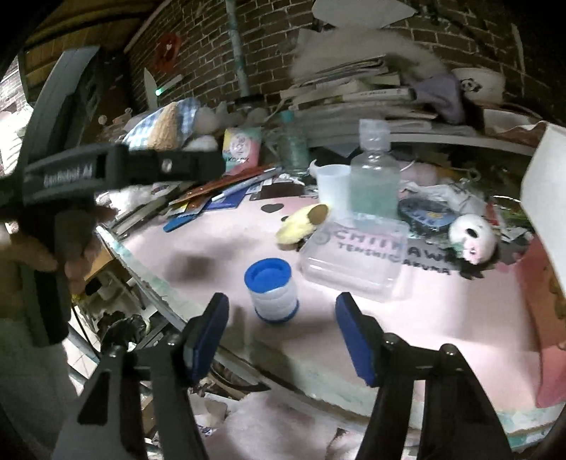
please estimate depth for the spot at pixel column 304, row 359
0.113 m
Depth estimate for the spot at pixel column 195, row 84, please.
0.782 m
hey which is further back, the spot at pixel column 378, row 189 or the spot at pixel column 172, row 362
the spot at pixel column 378, row 189
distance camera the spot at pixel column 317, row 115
0.327 m
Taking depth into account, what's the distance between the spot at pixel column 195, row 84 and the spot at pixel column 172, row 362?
1.135 m
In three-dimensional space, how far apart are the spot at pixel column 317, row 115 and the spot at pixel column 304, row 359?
0.359 m
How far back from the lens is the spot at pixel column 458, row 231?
0.136 m
